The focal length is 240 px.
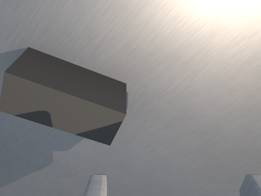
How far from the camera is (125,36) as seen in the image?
7.24 inches

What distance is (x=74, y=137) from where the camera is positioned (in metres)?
0.24

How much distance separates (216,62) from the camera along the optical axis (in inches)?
7.73

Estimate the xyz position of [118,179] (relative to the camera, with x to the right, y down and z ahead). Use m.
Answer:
(-0.014, 0.094, 0.271)

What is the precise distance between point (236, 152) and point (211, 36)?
131 millimetres

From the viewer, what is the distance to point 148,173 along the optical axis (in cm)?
26.6

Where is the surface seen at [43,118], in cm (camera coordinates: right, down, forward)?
(-6.2, 1.5, 16.8)

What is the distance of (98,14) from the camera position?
0.17 m

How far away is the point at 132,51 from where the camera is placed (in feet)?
0.62

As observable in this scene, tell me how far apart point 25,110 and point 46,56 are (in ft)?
0.16

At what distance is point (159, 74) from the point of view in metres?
0.20

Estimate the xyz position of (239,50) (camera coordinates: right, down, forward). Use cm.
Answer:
(8.6, -3.7, 19.2)

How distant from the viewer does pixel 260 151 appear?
249 millimetres

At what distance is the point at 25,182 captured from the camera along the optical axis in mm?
272

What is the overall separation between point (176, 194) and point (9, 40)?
0.795ft

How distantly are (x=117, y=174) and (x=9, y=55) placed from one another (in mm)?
165

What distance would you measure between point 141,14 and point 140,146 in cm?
12.9
